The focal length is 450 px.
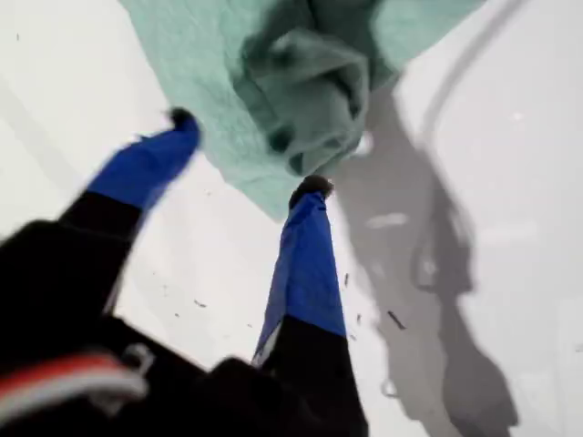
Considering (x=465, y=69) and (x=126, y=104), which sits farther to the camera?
(x=126, y=104)

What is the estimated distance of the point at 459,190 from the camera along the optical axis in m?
0.25

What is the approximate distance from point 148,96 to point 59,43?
0.243 ft

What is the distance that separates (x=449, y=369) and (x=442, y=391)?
2.4cm

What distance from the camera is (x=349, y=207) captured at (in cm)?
27.9

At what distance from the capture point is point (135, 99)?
30.6cm

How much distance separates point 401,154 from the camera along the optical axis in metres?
0.25

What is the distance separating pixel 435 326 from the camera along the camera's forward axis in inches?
11.73

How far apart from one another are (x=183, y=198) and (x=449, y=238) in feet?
0.61

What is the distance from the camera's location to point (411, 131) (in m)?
0.25

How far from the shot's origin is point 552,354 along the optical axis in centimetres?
26.7

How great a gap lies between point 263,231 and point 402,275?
0.10m

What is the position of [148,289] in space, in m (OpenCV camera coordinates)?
(-0.121, 0.060, 0.385)

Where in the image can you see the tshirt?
(229, 64)

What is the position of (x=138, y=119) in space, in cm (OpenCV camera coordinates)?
(-10.5, -6.9, 31.2)

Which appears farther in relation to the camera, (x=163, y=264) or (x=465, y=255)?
(x=163, y=264)

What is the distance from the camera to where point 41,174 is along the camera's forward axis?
0.37 m

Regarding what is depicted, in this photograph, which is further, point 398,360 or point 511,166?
point 398,360
